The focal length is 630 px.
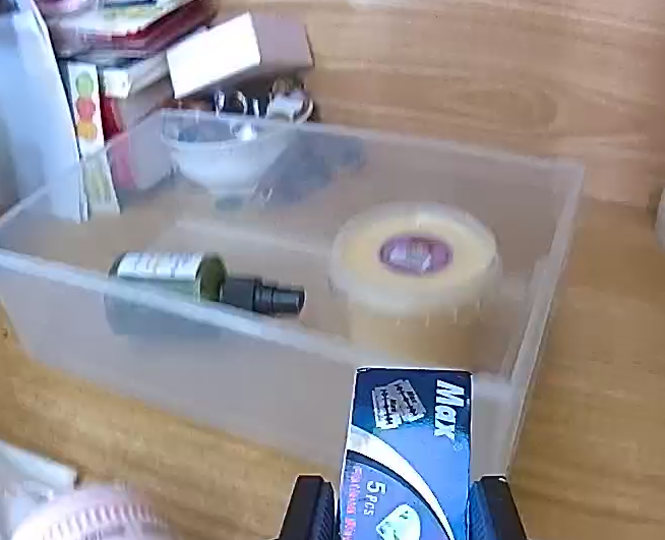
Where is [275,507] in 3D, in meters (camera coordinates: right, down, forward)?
(-0.024, 0.091, 0.231)

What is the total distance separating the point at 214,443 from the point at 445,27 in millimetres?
297

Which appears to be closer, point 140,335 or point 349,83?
point 140,335

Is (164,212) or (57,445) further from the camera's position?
(164,212)

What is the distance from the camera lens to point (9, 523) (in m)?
0.194

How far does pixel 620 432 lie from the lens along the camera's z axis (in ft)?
0.813

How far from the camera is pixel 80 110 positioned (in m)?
0.392

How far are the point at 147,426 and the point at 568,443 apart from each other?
0.186m

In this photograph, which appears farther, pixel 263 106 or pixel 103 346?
pixel 263 106

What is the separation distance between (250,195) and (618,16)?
0.256 meters

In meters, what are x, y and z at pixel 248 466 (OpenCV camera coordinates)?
(-0.035, 0.080, 0.248)

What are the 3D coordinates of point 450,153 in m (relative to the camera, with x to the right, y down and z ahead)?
(0.059, -0.060, 0.310)

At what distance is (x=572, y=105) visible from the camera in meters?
0.385

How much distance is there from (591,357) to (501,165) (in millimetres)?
105

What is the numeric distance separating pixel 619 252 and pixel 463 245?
167 millimetres

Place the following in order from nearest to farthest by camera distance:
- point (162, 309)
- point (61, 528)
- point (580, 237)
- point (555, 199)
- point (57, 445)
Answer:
point (61, 528) < point (162, 309) < point (57, 445) < point (555, 199) < point (580, 237)

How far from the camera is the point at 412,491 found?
11.5cm

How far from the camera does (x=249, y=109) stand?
0.407 metres

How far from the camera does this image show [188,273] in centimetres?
28.5

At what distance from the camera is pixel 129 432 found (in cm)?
26.7

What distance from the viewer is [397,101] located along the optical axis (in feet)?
1.420

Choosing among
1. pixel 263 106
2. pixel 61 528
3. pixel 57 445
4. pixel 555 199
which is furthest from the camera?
pixel 263 106

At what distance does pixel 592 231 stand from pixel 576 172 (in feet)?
0.371
